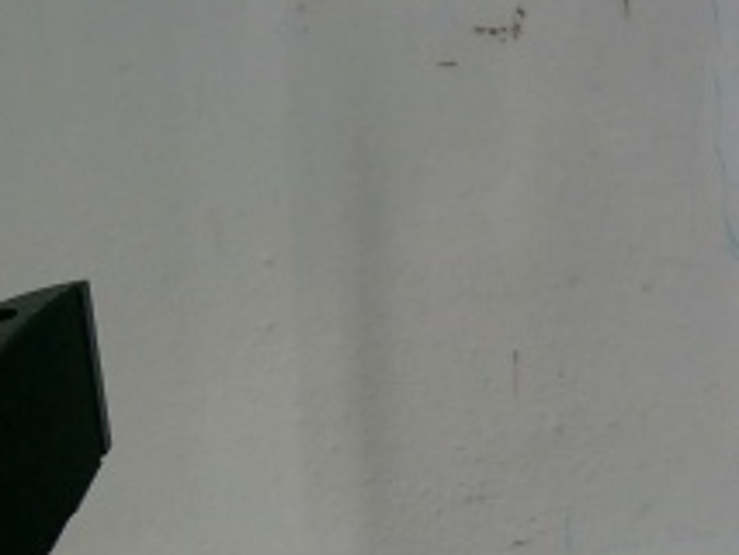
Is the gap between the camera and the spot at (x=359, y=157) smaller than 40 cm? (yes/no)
yes
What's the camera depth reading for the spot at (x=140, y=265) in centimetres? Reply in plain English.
The depth at the spot at (x=140, y=265) is 20.9 cm.
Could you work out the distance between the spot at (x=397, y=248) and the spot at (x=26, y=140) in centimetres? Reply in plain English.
The actual distance between the spot at (x=397, y=248) and the spot at (x=26, y=140) is close to 10.4 cm.
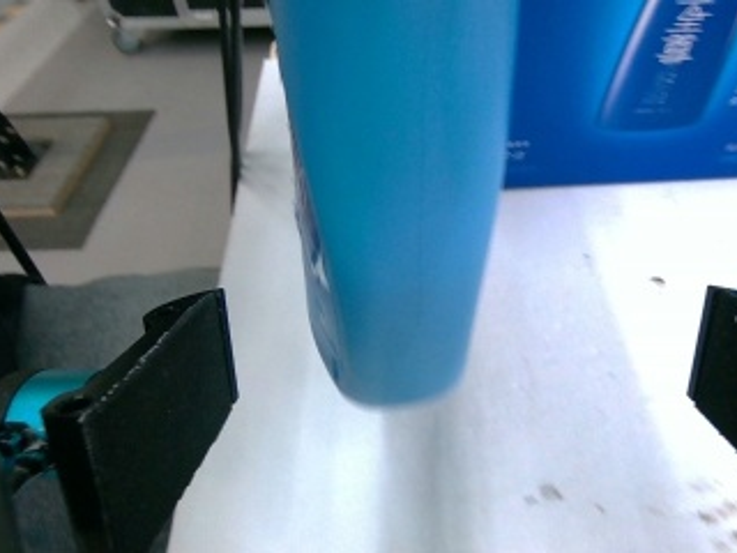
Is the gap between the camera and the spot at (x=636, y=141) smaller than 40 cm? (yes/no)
yes
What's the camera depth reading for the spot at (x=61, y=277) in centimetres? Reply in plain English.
The depth at the spot at (x=61, y=277) is 125.3 cm.
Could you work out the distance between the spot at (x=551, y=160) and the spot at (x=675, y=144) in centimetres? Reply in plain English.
The actual distance between the spot at (x=551, y=160) and the spot at (x=675, y=144) is close to 8.0 cm.
